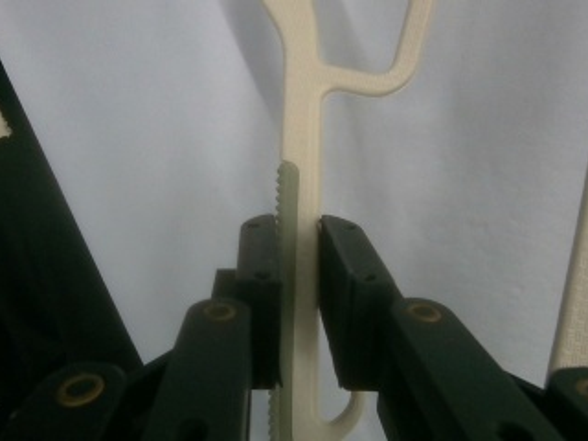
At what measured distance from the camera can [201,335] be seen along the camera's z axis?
0.06 meters

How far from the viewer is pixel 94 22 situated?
145 mm

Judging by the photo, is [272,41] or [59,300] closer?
[272,41]

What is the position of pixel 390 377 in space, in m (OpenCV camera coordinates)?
(0.016, 0.027, 0.070)

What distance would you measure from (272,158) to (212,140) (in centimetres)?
2.4

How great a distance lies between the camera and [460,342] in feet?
0.21

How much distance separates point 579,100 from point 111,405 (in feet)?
0.56

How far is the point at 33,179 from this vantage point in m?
0.23

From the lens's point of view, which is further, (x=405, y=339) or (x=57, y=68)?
(x=57, y=68)

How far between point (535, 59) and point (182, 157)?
130 millimetres

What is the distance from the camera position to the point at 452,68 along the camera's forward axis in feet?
0.48

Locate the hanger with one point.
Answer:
(300,111)

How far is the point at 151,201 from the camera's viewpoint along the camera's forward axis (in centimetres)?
14.8

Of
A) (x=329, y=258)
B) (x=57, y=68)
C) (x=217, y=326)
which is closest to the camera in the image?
(x=217, y=326)

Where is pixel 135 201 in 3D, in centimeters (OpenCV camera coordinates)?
(-6.1, -0.7, 14.8)

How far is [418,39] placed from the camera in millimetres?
111

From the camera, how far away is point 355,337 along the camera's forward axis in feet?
0.24

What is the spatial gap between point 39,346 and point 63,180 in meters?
0.16
